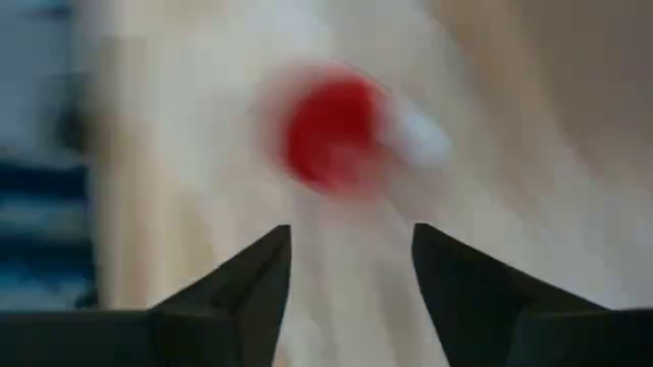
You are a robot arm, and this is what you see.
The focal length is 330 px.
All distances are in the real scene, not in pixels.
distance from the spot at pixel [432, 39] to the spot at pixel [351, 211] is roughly 20 cm
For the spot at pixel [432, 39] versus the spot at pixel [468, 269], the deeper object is the spot at pixel [432, 39].
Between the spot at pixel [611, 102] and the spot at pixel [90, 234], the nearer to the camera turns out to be the spot at pixel [611, 102].
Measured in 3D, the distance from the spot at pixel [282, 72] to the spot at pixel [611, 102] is 32 cm.
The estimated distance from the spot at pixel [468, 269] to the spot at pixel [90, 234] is 40 cm.
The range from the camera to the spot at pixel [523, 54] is 32 cm.
